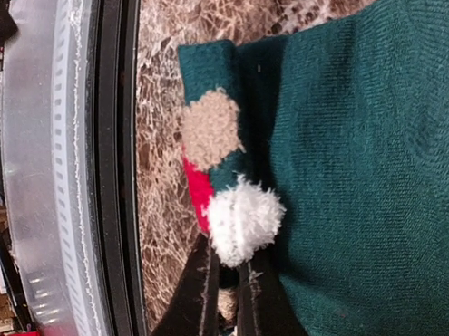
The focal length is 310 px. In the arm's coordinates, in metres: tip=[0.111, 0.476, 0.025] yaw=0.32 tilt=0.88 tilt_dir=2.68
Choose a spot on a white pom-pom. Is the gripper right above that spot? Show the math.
White pom-pom: pixel (245, 213)
Spot straight below the gripper: (261, 236)
Offset right in the picture ≈ 0.009 m, after correcting for the viewing angle (in raw pixels, the point is left of the landing spot)
Offset up in the picture ≈ 0.013 m
Picture right, in the arm's axes = (cos(yaw), sin(yaw)) = (cos(0.32), sin(0.32)) = (0.949, 0.315)
Picture up, in the arm's axes = (-sin(yaw), cos(yaw)) = (-0.315, 0.949)
Move = offset right × picture right + offset up × picture up = 0.009 × (0.949, 0.315) + 0.013 × (-0.315, 0.949) = (0.004, 0.015) m
New position = tip + move = (0.111, 0.476) + (0.004, 0.015) = (0.115, 0.491) m
Length of the move = √(0.004² + 0.015²) = 0.016 m
Lined up (within 0.02 m)? 0.016 < 0.02, so yes
